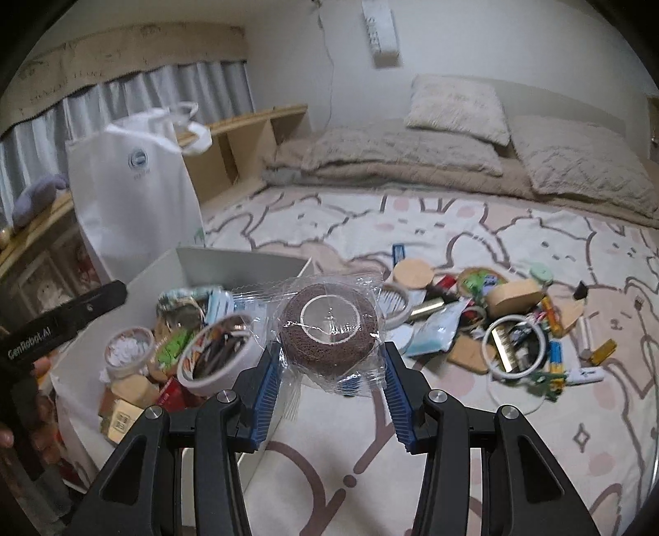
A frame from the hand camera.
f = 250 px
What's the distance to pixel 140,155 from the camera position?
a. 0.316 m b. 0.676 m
a

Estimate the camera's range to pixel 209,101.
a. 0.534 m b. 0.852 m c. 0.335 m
b

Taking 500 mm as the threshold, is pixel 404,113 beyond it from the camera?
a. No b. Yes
b

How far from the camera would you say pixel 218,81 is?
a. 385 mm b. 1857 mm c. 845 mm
c

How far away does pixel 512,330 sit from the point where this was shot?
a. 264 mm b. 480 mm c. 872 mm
a

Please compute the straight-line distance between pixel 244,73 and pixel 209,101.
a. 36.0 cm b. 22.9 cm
a

